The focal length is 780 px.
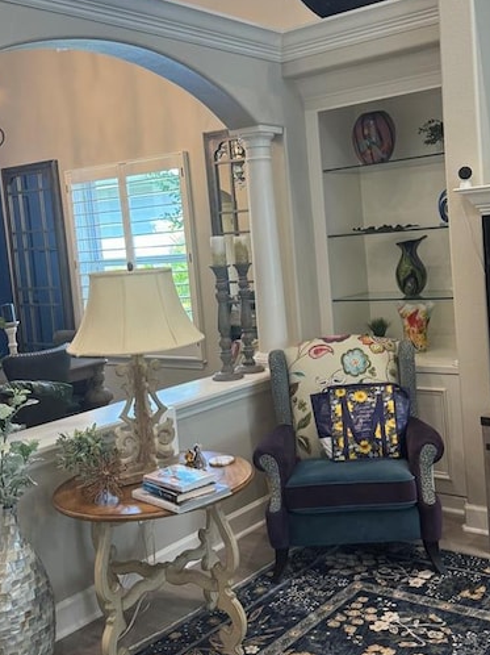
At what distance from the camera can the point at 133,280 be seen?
283 centimetres

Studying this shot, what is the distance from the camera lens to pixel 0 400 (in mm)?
4626

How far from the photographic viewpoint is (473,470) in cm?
369

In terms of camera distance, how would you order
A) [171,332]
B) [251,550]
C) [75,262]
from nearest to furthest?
[171,332] → [251,550] → [75,262]

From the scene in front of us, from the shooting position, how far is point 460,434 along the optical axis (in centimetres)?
392

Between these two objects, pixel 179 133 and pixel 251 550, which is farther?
pixel 179 133

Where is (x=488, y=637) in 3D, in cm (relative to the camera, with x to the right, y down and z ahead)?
(87, 111, 282)

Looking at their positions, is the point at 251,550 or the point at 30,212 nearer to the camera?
the point at 251,550

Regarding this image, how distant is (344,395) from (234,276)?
1.20 metres

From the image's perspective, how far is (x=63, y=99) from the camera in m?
6.47

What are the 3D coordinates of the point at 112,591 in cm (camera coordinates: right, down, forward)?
(-48, 95, 290)

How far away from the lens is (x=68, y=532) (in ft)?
10.6

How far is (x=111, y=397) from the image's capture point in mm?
5615

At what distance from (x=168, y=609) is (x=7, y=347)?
4602 millimetres

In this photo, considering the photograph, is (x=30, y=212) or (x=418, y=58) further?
(x=30, y=212)

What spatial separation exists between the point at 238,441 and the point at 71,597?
1.15 metres

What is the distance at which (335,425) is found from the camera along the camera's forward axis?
3.60 m

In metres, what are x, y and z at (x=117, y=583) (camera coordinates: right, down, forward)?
(-0.46, 0.93, 2.93)

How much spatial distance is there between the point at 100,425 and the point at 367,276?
2.07 metres

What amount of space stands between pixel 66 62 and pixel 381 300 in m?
3.52

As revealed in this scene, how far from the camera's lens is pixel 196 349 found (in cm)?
576

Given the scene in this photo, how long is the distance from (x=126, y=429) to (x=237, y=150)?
8.43 ft

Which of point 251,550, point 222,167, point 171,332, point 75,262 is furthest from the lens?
point 75,262
